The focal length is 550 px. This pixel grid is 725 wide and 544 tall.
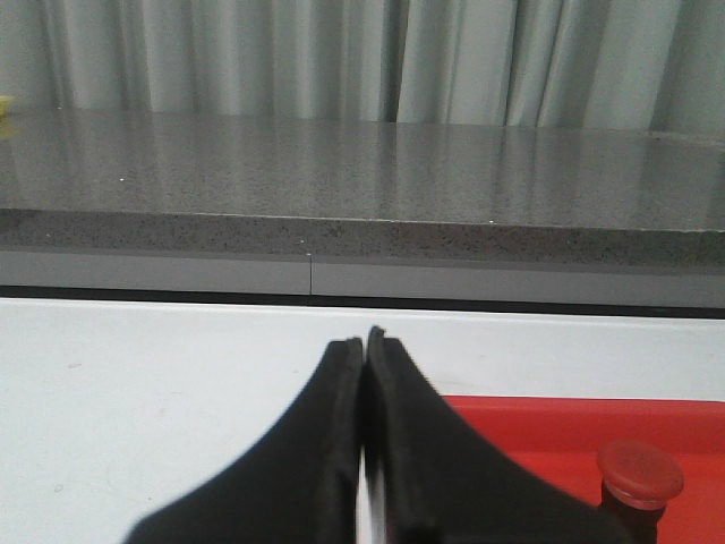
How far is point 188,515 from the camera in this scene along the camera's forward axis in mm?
60

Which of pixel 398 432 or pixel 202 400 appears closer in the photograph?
pixel 398 432

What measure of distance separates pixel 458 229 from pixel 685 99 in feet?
2.855

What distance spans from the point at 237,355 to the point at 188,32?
82.4cm

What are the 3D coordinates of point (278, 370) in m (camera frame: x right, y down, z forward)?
(-0.072, 0.103, 0.466)

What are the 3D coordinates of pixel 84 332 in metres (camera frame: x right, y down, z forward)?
(-0.254, 0.078, 0.510)

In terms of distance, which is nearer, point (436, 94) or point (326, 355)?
point (326, 355)

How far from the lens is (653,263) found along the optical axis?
21.39 inches

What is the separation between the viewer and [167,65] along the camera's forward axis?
3.574 ft

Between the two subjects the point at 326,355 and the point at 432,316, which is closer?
the point at 326,355

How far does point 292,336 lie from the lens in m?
0.517

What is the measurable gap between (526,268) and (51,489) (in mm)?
434

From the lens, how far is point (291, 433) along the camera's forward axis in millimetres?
81

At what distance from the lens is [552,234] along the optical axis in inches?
21.10

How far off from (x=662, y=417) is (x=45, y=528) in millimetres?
392

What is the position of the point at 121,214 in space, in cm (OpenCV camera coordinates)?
(-23.2, -3.1, 53.6)

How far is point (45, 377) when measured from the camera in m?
0.445

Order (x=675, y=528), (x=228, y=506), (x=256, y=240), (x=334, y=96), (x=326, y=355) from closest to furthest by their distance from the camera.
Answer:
(x=228, y=506)
(x=326, y=355)
(x=675, y=528)
(x=256, y=240)
(x=334, y=96)

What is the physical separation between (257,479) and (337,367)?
4.0 cm

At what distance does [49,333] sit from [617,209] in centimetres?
57.1

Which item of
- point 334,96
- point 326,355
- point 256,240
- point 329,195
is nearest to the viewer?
point 326,355

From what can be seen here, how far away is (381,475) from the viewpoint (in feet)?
0.287

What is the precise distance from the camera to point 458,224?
0.533 m
